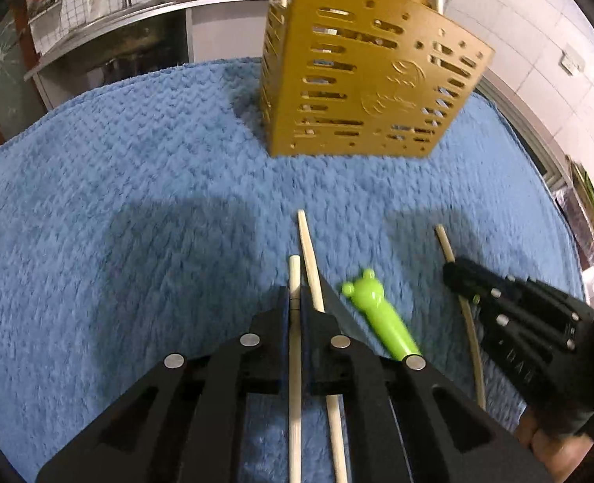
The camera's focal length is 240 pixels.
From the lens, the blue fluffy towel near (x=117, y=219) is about 12.5 centimeters away.
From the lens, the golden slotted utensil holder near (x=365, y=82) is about 12.0 centimeters away.
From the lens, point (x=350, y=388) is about 6.3 centimeters away.
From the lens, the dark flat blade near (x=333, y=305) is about 12.8 centimeters away.
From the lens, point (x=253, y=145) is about 16.7 centimeters away.
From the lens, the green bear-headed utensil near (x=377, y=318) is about 12.2 centimeters away.
